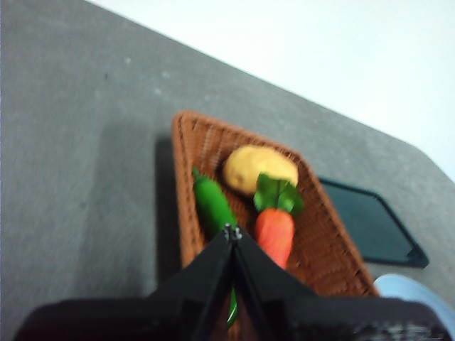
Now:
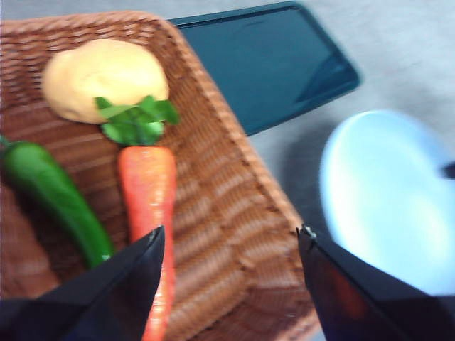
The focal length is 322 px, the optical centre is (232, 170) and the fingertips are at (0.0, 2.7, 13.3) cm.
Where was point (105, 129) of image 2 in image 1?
[254, 197]
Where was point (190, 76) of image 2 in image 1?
[312, 190]
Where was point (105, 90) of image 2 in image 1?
[268, 170]
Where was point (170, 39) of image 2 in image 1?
[304, 167]
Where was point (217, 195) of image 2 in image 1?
[317, 277]
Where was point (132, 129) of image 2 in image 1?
[273, 201]
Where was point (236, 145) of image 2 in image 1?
[342, 238]
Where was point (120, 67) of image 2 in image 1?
[279, 162]
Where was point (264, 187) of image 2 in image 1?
[361, 273]
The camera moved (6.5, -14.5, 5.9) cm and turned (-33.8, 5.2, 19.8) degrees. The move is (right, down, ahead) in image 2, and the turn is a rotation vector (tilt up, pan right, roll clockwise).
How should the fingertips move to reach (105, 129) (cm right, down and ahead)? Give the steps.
In image 1: (254, 197)
Lens distortion: small
With the camera's turn undone = (254, 197) rotated by (33.8, -5.2, -19.8) degrees = (198, -10)
Shift in y = -10 - 129 = -139 px
Pixels from centre = -10 - 170 = -180 px
Depth = (focal length × move down - pixels from centre × move ahead) / shift = (322 × (-14.5) - (-180) × 5.9) / (-139) = (-4669 - (-1062)) / (-139) = -3607 / (-139) = 25.9 cm
Right of the camera = (x - centre x) × depth / focal length = (105 - 232) × 25.9 / 322 = -10.2 cm
Down from the camera = (y - centre y) × depth / focal length = (129 - 170) × 25.9 / 322 = -3.3 cm
Offset = (right, down, depth) - fingertips = (-10.2, -3.3, 25.9) - (0.0, 2.7, 13.3) = (-10.2, -6.0, 12.6) cm
If I closed now, would that point be between the fingertips? no
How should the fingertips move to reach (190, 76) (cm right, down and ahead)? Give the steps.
In image 1: (312, 190)
Lens distortion: small
With the camera's turn undone = (312, 190) rotated by (33.8, -5.2, -19.8) degrees = (258, -42)
Shift in y = -42 - 76 = -118 px
Pixels from centre = -42 - 170 = -212 px
Depth = (focal length × move down - pixels from centre × move ahead) / shift = (322 × (-14.5) - (-212) × 5.9) / (-118) = (-4669 - (-1250.8)) / (-118) = -3418.2 / (-118) = 29.0 cm
Right of the camera = (x - centre x) × depth / focal length = (190 - 232) × 29.0 / 322 = -3.8 cm
Down from the camera = (y - centre y) × depth / focal length = (76 - 170) × 29.0 / 322 = -8.5 cm
Offset = (right, down, depth) - fingertips = (-3.8, -8.5, 29.0) - (0.0, 2.7, 13.3) = (-3.8, -11.2, 15.7) cm
If I closed now, would that point be between the fingertips? no
